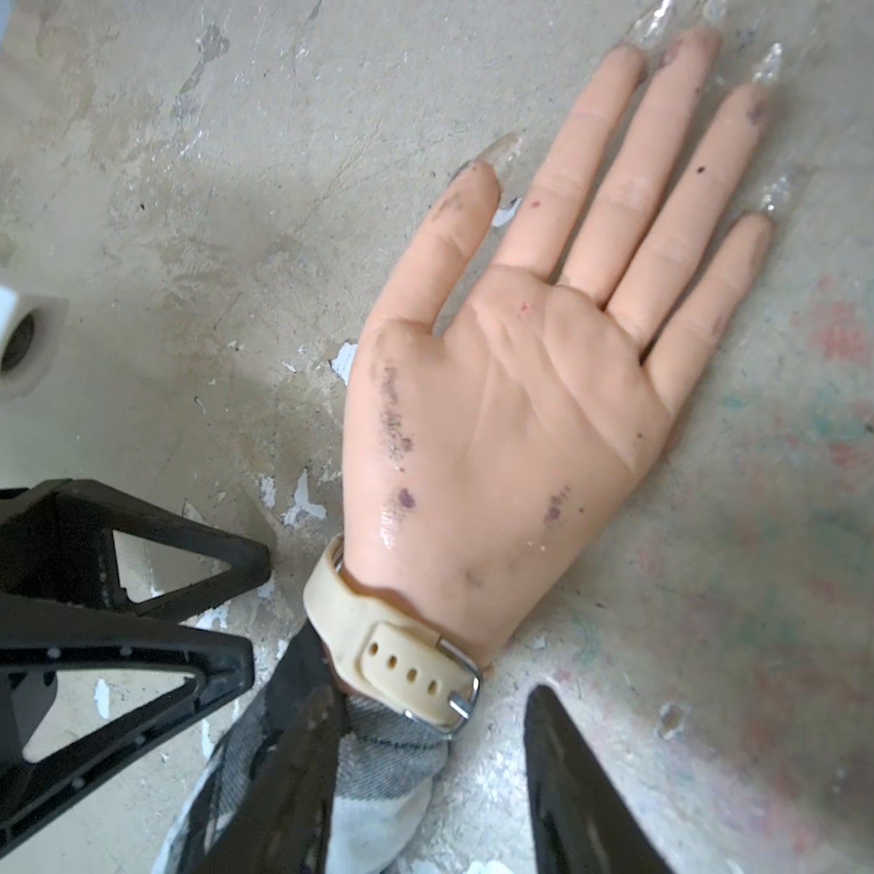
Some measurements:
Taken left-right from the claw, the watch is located 0.009 m to the left.
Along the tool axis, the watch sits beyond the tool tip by 0.024 m.
